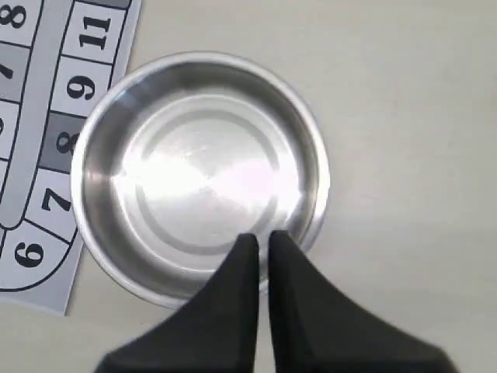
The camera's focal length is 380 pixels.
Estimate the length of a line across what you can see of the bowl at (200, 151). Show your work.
Real size ≈ 17.9 cm
Opposite edges: (72, 200), (325, 152)
Size in pixels = √((325 − 72)² + (200 − 152)²) = 258 px
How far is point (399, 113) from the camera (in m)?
0.307
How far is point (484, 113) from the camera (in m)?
0.306
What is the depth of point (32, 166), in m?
0.311
